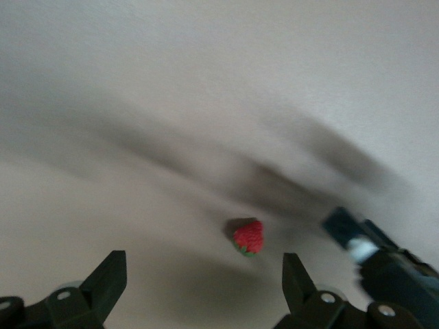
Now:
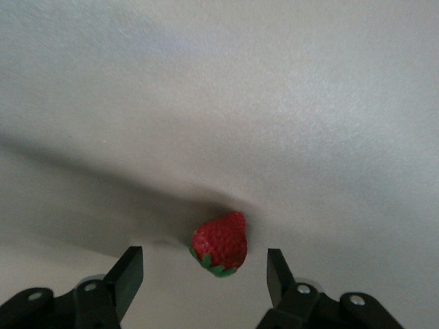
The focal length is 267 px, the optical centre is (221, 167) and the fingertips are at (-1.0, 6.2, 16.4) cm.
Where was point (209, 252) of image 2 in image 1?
[245, 245]
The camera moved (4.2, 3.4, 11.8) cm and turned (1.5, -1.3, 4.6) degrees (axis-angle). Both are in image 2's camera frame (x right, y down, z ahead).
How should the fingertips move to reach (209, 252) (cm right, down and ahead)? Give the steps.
Same point in image 1: (245, 245)
Lens distortion: small
Corrected for the turn = (245, 245) rotated by (-1.5, 1.3, -4.6) degrees = (258, 250)
Shift in x = 258 - 209 = 49 px
Pixels from centre = 258 - 221 = 37 px
Depth = (focal length * move right - pixels from centre * move ahead) / shift = (267 * 4.2 - 37 * 11.8) / 49 = (1121.4 - 436.6) / 49 = 684.8 / 49 = 14.0 cm
Right of the camera = (x - centre x) * depth / focal length = (209 - 221) * 14.0 / 267 = -0.6 cm
Down from the camera = (y - centre y) * depth / focal length = (252 - 167) * 14.0 / 267 = 4.5 cm
Offset = (right, down, depth) - fingertips = (-0.6, 4.5, 14.0) - (-1.0, 6.2, 16.4) = (0.4, -1.7, -2.4) cm
Between the fingers? no
